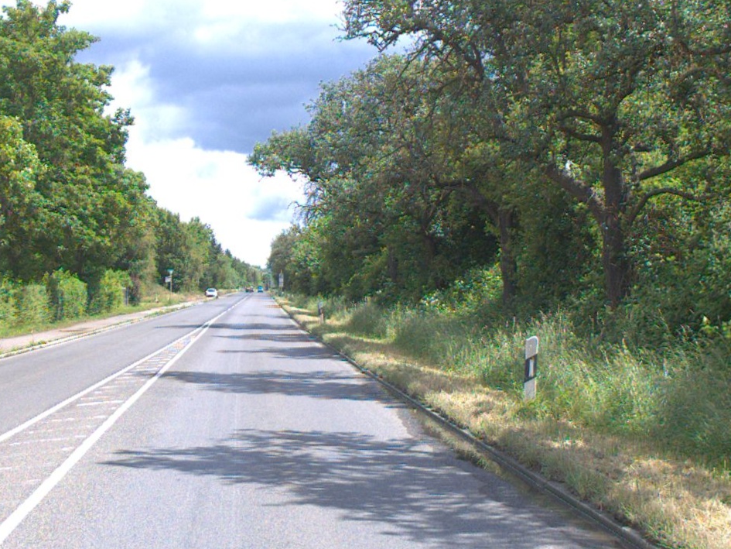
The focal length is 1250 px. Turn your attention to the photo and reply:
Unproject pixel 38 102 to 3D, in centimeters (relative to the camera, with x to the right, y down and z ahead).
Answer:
(-1356, -681, 5101)

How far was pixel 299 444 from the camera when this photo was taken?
41.9 feet

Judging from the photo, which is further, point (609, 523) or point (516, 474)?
point (516, 474)

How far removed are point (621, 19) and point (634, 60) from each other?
167 cm

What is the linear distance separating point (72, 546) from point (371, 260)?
195 ft

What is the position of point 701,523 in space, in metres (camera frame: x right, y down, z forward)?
(1.97, 1.39, 7.50)

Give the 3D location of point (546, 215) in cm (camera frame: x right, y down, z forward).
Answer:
(420, -131, 2957)

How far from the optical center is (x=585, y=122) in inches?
896

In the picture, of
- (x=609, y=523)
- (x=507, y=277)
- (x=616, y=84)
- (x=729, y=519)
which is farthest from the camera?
(x=507, y=277)

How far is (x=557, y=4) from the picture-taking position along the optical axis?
66.5ft

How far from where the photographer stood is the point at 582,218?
93.2 ft

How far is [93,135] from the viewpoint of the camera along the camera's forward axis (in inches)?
2507

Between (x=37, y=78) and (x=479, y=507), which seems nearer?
(x=479, y=507)

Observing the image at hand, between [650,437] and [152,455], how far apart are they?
5223mm

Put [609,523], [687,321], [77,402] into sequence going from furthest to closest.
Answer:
[687,321] > [77,402] > [609,523]

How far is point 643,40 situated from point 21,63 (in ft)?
119

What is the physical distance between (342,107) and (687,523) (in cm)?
4768

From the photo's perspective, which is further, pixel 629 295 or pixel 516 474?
pixel 629 295

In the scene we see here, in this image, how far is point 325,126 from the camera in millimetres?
53380

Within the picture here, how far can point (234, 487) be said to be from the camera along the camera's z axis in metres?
9.84

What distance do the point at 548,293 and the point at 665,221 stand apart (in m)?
3.65

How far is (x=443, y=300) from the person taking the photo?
41516 mm

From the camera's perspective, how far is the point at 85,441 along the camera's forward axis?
1265cm
